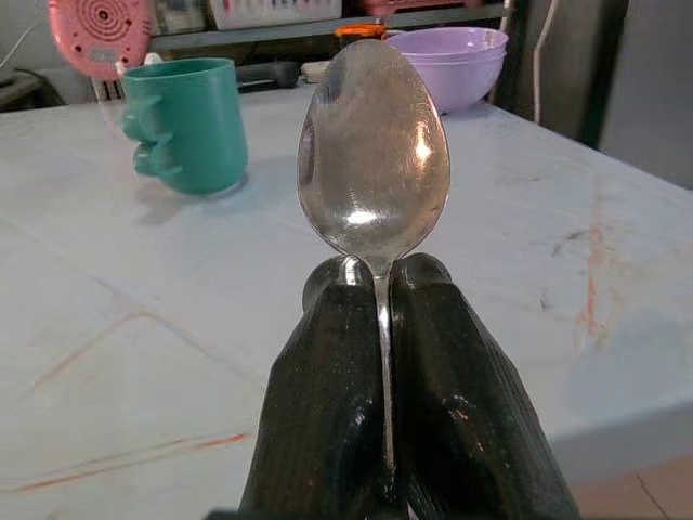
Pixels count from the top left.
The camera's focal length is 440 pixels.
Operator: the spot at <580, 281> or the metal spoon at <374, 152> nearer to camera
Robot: The metal spoon at <374, 152>
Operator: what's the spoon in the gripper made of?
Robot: Shiny metal
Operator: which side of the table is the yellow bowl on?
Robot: The bowl is light purple, not yellow, and it's toward the back right of the table.
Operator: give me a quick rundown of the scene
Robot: The gripper's two dark fingers are holding a spoon upright over a pale, stained tabletop. Teal mugs sit behind it on the left and a purple bowl is at the back right. A pink object with a round grille and a shelf with assorted items are in the background.
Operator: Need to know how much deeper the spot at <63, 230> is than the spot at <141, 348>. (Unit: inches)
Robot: 4.5 inches
